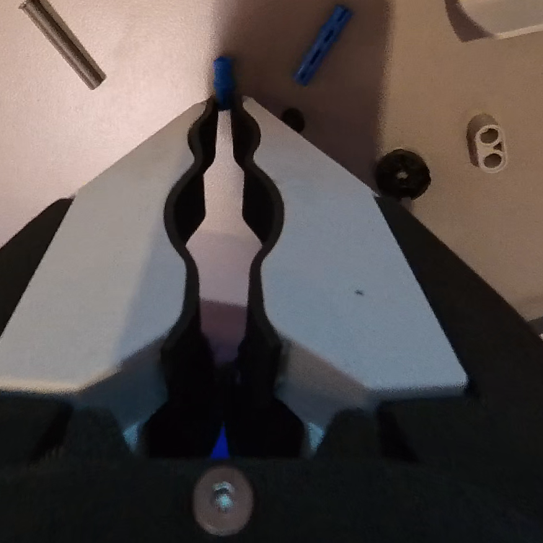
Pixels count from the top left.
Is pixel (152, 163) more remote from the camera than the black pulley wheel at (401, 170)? No
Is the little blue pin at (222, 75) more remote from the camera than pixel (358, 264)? Yes
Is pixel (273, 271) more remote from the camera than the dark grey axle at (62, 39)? No
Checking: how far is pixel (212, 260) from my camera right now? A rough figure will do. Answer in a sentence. The depth of pixel (212, 260) is 19 cm.
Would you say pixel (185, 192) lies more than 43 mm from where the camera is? Yes
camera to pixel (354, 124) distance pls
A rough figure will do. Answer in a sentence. Pixel (354, 124) appears at a camera distance of 15 cm.
